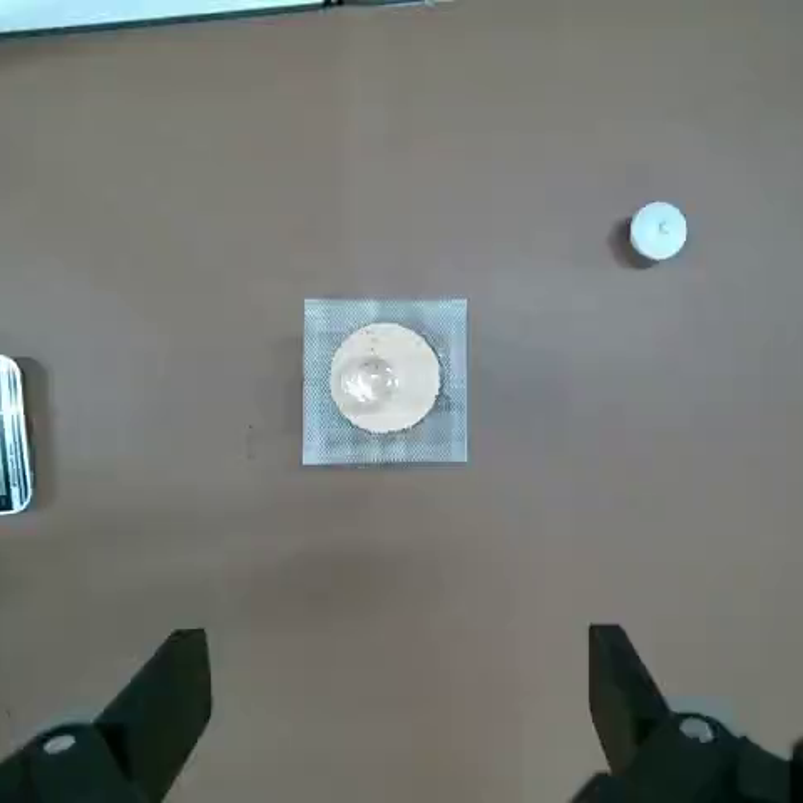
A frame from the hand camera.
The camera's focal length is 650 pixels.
Operator: Measured side to side, is the round tan disc larger than 0.06 metres?
Robot: yes
Operator: What's the depth of the round tan disc in this frame?
Robot: ~0.490 metres
